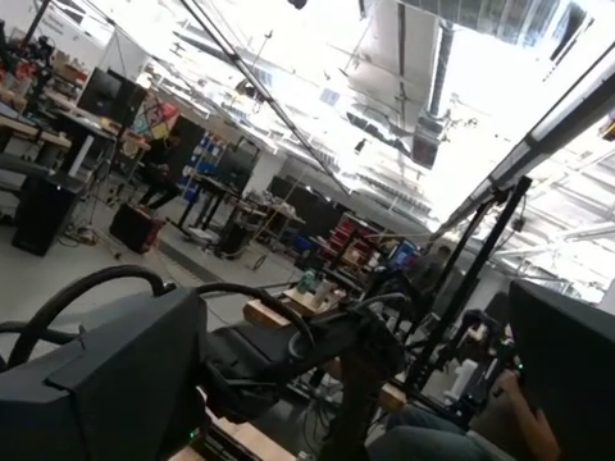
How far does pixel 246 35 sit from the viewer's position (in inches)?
210.22

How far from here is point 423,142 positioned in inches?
209.32

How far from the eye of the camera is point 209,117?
224.44 inches

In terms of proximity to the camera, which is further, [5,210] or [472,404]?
[5,210]

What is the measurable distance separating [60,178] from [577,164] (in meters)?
4.713

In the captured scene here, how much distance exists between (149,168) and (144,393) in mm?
5742

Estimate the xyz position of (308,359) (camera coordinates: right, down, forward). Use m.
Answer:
(0.000, 0.124, 0.400)

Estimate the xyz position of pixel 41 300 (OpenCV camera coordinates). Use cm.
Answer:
(-171.8, 45.1, 264.4)

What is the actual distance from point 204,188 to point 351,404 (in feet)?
18.184

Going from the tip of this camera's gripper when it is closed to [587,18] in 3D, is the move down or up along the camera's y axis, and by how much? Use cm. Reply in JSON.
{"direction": "up", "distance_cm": 115.5}

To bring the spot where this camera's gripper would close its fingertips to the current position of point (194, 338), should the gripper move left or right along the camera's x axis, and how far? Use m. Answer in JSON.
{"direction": "left", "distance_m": 0.038}

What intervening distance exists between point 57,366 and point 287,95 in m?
5.948

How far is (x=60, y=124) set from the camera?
3533 millimetres

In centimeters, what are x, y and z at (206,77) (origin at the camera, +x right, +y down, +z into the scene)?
(-136.5, -207.4, 561.3)

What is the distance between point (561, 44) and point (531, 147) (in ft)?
1.949

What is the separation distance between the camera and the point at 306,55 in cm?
506.9

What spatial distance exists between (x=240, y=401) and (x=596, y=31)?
2.798 meters

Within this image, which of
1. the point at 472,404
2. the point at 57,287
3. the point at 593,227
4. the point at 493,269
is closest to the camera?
the point at 472,404

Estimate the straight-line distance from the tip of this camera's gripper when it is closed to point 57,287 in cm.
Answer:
333.7

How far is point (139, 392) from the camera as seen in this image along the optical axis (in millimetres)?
77

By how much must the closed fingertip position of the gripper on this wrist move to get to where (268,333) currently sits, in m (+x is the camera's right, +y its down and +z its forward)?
(-0.047, 0.080, 0.291)

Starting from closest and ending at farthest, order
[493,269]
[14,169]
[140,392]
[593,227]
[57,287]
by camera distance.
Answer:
[140,392]
[57,287]
[14,169]
[593,227]
[493,269]

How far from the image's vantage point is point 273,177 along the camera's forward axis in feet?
19.458

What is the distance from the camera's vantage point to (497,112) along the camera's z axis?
3869 millimetres

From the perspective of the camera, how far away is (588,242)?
524.9 cm

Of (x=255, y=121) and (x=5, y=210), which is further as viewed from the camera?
(x=255, y=121)

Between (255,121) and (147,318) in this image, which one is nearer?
(147,318)
